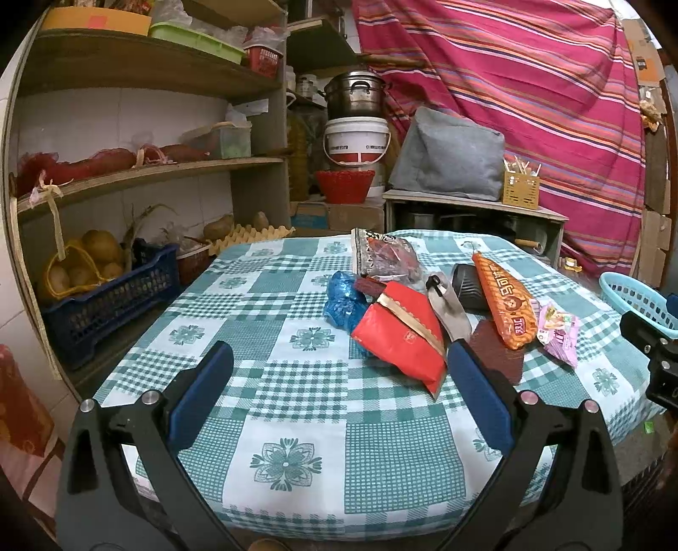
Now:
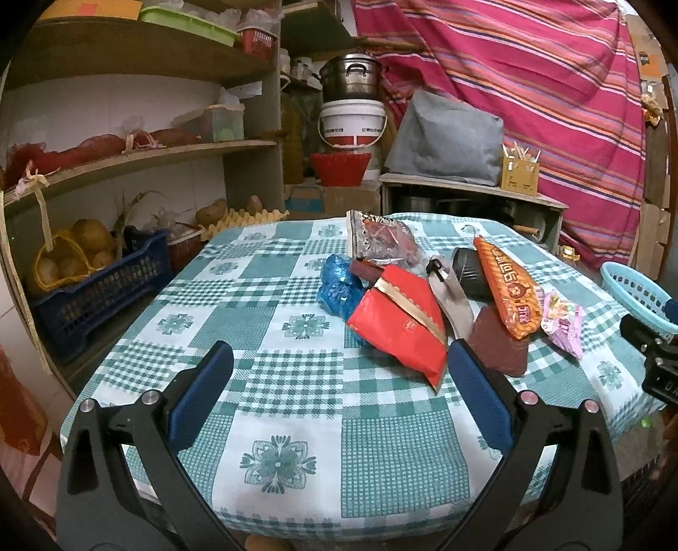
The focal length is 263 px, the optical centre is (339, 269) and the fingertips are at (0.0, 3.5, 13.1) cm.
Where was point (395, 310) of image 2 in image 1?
[396, 323]
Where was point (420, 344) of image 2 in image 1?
[420, 354]
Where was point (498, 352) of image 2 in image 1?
[494, 362]
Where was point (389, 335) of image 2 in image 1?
[391, 346]
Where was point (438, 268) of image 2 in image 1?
[437, 284]
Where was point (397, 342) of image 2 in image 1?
[398, 353]
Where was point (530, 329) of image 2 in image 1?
[525, 340]
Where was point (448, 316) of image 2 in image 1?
[446, 329]
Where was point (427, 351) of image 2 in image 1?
[426, 361]
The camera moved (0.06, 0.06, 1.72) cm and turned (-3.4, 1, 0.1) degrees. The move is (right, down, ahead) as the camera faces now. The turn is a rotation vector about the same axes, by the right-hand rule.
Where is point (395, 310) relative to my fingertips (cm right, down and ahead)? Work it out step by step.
Same point in image 1: (396, 323)
Lens distortion: small
Without the rotation = (396, 323) rotated by (3.4, -1, -0.1) degrees = (391, 307)
Parallax in x = 391 - 395 = -4 px, too small to triangulate
Depth: about 19.8 cm
Right of the camera: about 4.4 cm
Down from the camera: about 3.2 cm
Offset = (right, down, depth) - fingertips = (4.4, 3.2, 19.8) - (0.0, 3.5, 13.1) = (4.4, -0.3, 6.7) cm
Between the fingers? no
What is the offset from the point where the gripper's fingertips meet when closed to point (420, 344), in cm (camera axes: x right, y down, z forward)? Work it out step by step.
Same point in image 1: (420, 354)
Lens distortion: small
Without the rotation = (420, 354) rotated by (3.4, -1, -0.1) degrees = (414, 337)
Parallax in y = 337 - 344 = -7 px, too small to triangulate
Depth: about 18.7 cm
Right of the camera: about 6.2 cm
Down from the camera: about 5.7 cm
Offset = (right, down, depth) - fingertips = (6.2, 5.7, 18.7) - (0.0, 3.5, 13.1) = (6.2, 2.2, 5.6) cm
Between the fingers? no
